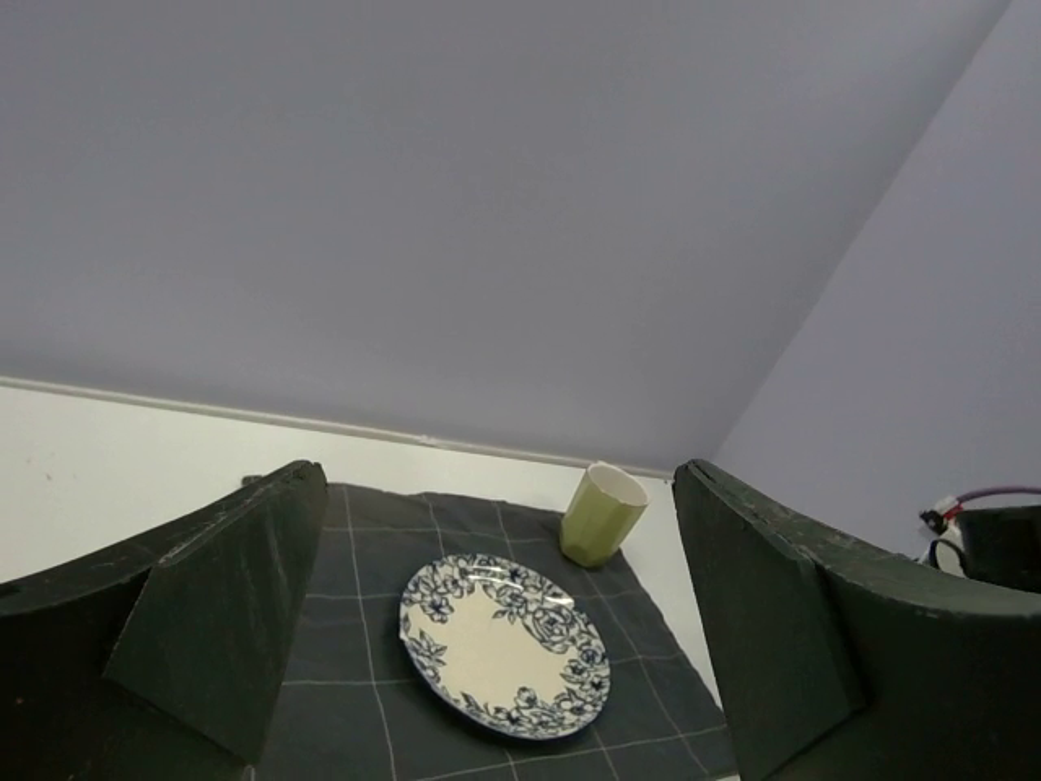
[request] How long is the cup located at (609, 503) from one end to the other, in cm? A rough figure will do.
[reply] 13 centimetres
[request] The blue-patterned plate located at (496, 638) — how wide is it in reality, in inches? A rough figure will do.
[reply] 8 inches
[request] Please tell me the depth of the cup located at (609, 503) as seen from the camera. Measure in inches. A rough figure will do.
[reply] 29 inches
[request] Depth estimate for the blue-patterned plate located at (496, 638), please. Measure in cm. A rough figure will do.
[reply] 61 centimetres
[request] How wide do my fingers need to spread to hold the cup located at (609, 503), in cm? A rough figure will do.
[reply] 7 centimetres
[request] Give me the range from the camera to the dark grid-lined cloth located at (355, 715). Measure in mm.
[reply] 486 millimetres
